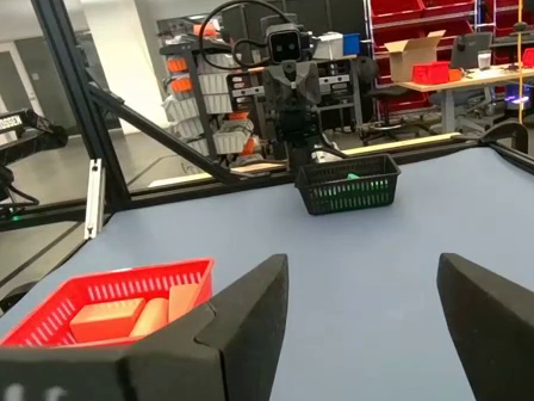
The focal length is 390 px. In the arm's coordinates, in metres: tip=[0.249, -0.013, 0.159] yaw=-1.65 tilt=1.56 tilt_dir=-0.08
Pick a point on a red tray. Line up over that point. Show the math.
Red tray: at (146, 282)
Spot straight below the gripper: below the picture
Offset right in the picture ≈ -0.203 m
Offset up in the picture ≈ 0.222 m
Picture right, in the arm's axes = (cos(yaw), sin(yaw)) = (cos(-1.65), sin(-1.65)) = (-0.079, -0.997)
Picture up, in the arm's axes = (-sin(yaw), cos(yaw)) = (0.997, -0.079)
Move = offset right × picture right + offset up × picture up = -0.203 × (-0.079, -0.997) + 0.222 × (0.997, -0.079) = (0.237, 0.185) m
Goal = tip + move = (0.249, -0.013) + (0.237, 0.185) = (0.486, 0.172) m
Distance to move = √(0.237² + 0.185²) = 0.301 m
Already lined up (within 0.02 m)? 0.301 ≥ 0.02, so no
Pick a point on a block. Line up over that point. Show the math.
Block: at (103, 321)
Spot straight below the gripper: below the picture
Offset right in the picture ≈ -0.229 m
Offset up in the picture ≈ 0.181 m
Picture right, in the arm's axes = (cos(yaw), sin(yaw)) = (cos(-1.65), sin(-1.65)) = (-0.079, -0.997)
Picture up, in the arm's axes = (-sin(yaw), cos(yaw)) = (0.997, -0.079)
Move = offset right × picture right + offset up × picture up = -0.229 × (-0.079, -0.997) + 0.181 × (0.997, -0.079) = (0.199, 0.214) m
Goal = tip + move = (0.249, -0.013) + (0.199, 0.214) = (0.448, 0.201) m
Distance to move = √(0.199² + 0.214²) = 0.292 m
Already lined up (within 0.02 m)? 0.292 ≥ 0.02, so no
